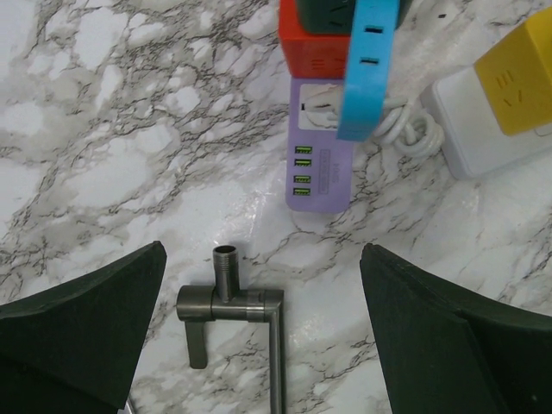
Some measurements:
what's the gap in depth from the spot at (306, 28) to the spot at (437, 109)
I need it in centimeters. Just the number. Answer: 6.6
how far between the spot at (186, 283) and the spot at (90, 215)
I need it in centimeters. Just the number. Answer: 10.8
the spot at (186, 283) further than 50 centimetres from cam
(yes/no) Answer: no
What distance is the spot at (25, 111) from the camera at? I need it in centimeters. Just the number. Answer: 30.5
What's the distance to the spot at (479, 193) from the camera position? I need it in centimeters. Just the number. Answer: 27.2
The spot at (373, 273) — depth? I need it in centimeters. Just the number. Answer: 13.0
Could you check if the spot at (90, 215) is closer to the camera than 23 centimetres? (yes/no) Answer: no
